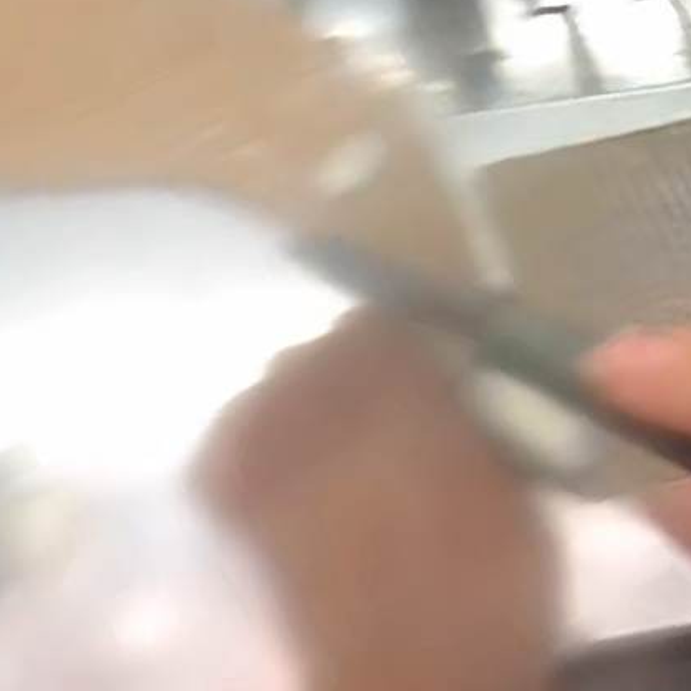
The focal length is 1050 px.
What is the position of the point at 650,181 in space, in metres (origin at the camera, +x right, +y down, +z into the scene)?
(0.140, -0.076, 0.471)

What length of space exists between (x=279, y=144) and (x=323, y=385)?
0.059m

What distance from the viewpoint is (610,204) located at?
1.521 ft

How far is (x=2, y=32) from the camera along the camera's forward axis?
0.211 meters

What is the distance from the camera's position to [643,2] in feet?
1.892

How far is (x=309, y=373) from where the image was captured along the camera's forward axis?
0.811 feet

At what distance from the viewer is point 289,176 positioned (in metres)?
0.217

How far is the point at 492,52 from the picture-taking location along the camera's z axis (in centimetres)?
54.5

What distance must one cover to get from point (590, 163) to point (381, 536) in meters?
0.275

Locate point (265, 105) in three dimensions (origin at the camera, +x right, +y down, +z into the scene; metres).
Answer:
(-0.016, -0.050, 0.218)

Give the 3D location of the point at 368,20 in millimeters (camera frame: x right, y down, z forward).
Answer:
(13, -180, 571)

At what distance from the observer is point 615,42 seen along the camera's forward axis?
56.4cm

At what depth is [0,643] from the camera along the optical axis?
42.7 cm

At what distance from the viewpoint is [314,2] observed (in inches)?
22.55
